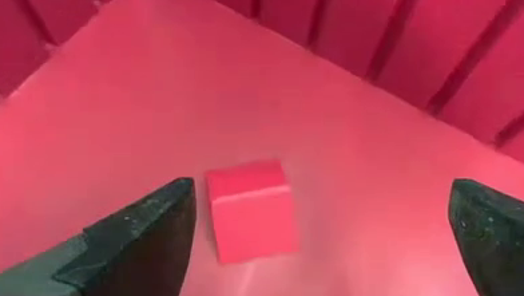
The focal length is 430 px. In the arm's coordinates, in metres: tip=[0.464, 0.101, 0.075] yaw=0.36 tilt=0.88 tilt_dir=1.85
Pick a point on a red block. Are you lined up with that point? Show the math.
Red block: pixel (249, 186)
Where the gripper would land, going straight down: (292, 263)
Offset right in the image ~ -0.018 m
Offset up in the image ~ 0.024 m
Image right, in the arm's axes = (cos(yaw), sin(yaw)) = (cos(0.36), sin(0.36)) = (0.936, 0.352)
Image up, in the arm's axes = (-sin(yaw), cos(yaw)) = (-0.352, 0.936)
Move = offset right * image right + offset up * image up = -0.018 * (0.936, 0.352) + 0.024 * (-0.352, 0.936) = (-0.025, 0.016) m
Target = tip + move = (0.464, 0.101) + (-0.025, 0.016) = (0.439, 0.117) m
Distance to move = sqrt((-0.025)**2 + 0.016**2) = 0.030 m
Lined up (within 0.02 m)? 0.030 >= 0.02, so no
